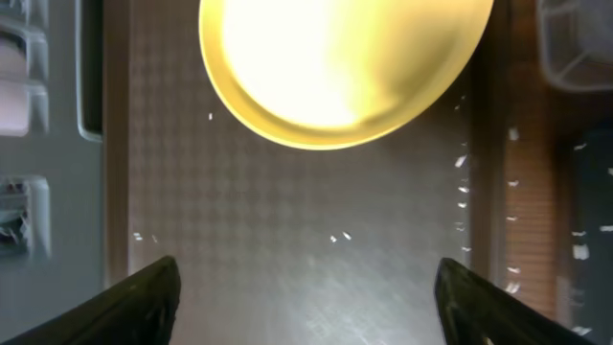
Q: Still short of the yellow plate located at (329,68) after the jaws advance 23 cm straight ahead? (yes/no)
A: No
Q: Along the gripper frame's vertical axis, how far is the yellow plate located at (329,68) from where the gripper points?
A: Up: 4.8 cm
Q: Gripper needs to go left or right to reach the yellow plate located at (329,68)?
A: right
